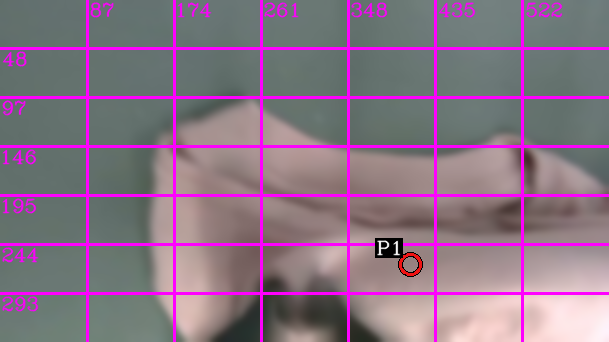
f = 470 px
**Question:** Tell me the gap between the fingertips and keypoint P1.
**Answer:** ~4.8 centimeters.

